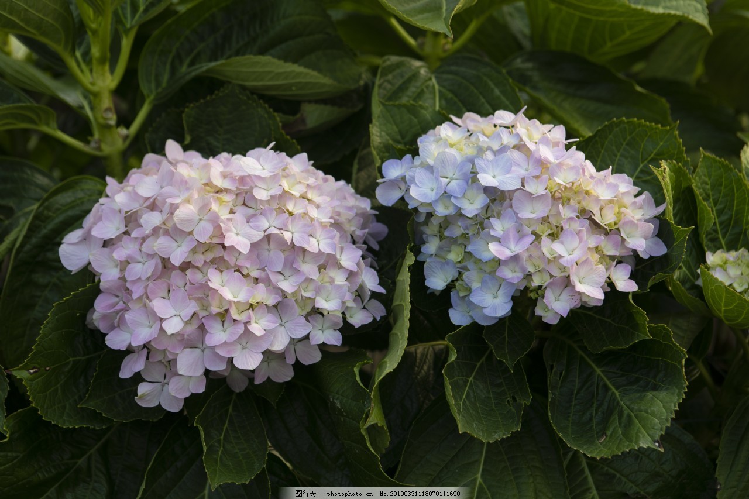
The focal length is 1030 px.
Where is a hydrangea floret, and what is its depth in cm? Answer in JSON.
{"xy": [225, 268], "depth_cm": 52.3}
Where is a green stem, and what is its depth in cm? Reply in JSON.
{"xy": [70, 141], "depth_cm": 65.9}
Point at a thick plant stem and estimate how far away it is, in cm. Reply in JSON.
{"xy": [105, 99], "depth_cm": 66.0}
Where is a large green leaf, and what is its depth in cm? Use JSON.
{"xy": [392, 350], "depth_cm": 51.9}
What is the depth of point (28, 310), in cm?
61.0
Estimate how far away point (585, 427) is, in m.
0.535
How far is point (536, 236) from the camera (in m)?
0.519
